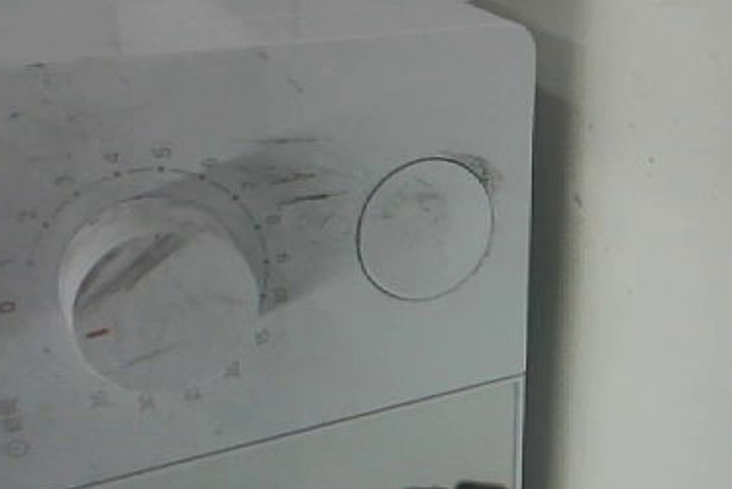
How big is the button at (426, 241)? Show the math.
Actual span ≈ 3.5 cm
Edge pixels: (426, 158), (426, 299)
Apparent span = 299 - 158 = 141 px
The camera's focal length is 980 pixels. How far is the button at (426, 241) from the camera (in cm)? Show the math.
Depth = focal length × actual span / apparent span = 980 × 3.5 / 141 = 24.3 cm
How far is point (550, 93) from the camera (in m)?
0.261
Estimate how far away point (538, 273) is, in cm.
28.3
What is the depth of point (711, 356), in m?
0.218
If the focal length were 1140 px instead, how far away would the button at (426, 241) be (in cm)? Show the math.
Depth = focal length × actual span / apparent span = 1140 × 3.5 / 141 = 28.3 cm
